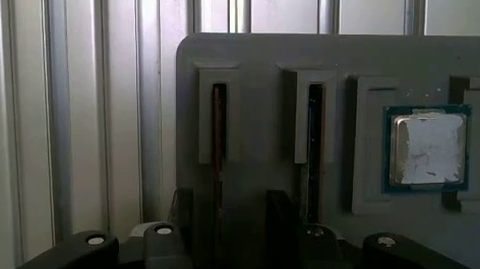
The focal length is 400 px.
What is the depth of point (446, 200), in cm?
17.7
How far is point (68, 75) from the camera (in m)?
0.173
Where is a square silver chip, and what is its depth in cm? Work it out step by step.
Location: (428, 138)
Endpoints: (390, 148), (466, 148)
Size in pixels = 466 - 390 = 76 px
Physical size ≈ 3.2 cm
Depth = focal length * physical size / size in pixels = 400 * 3.2 / 76 = 16.8 cm
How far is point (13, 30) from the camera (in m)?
0.171
